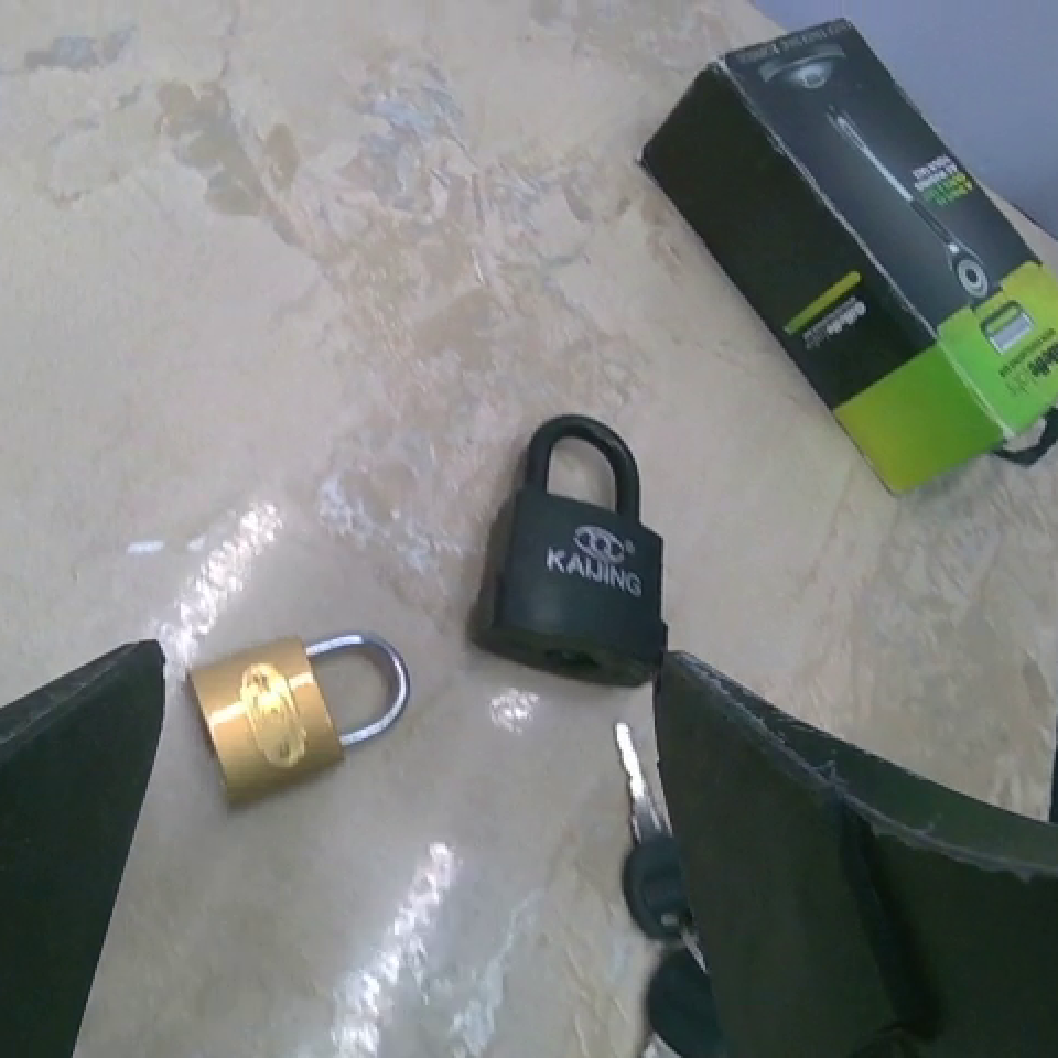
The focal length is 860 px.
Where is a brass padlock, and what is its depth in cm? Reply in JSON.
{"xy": [274, 737], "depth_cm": 22.1}
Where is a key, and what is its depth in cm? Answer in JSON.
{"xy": [651, 876], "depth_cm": 24.9}
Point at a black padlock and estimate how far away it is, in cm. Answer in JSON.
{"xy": [574, 578], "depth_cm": 25.1}
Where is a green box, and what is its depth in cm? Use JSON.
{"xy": [876, 258], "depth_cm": 31.6}
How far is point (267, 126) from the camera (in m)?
0.306
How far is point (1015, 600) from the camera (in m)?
0.356
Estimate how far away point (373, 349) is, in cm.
28.8
